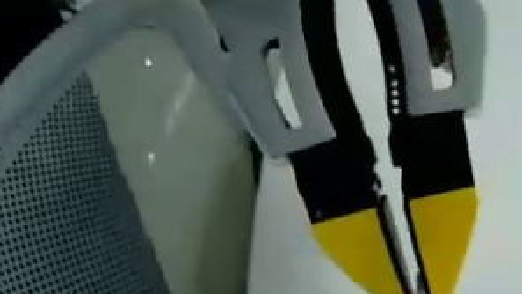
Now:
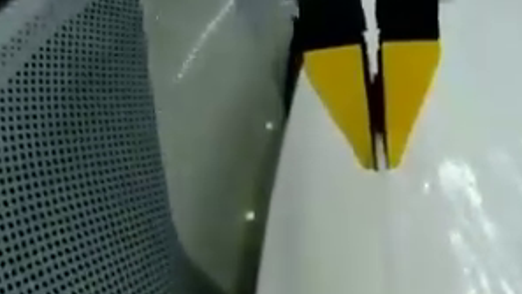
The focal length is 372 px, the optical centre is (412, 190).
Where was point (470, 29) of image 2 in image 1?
hidden
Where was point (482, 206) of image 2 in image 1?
hidden
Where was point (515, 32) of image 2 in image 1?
[491, 55]
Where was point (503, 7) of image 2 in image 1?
hidden
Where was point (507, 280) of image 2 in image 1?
out of view
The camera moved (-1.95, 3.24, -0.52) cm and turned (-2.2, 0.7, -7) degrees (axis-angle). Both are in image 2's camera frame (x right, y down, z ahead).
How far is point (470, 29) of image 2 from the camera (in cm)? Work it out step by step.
Same point in image 1: hidden, so can't triangulate
Depth by eye ≈ 40.4 cm
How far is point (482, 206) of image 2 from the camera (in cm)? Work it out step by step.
Same point in image 1: hidden, so can't triangulate
Depth by eye ≈ 24.6 cm
